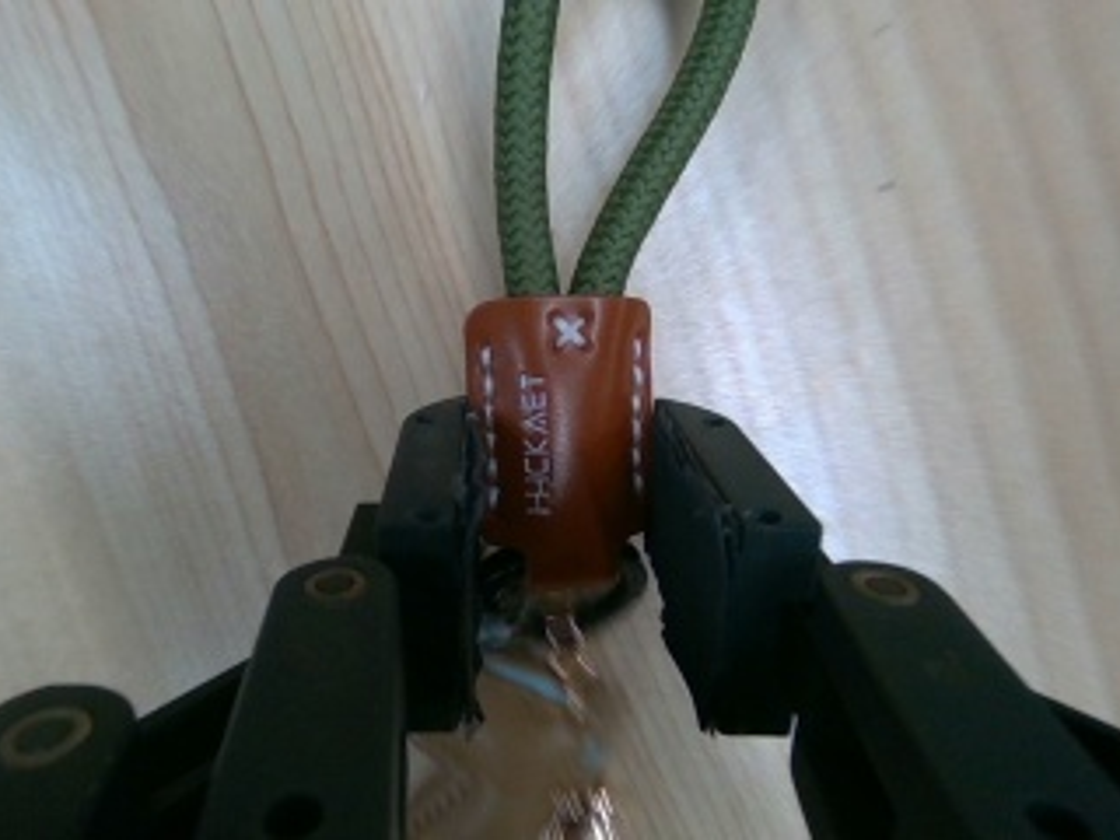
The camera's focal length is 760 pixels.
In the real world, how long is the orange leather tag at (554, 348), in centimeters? roughly 3.6 cm
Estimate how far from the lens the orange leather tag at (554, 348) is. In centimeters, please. roughly 8.8 cm
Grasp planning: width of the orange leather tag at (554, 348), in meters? roughly 0.019 m
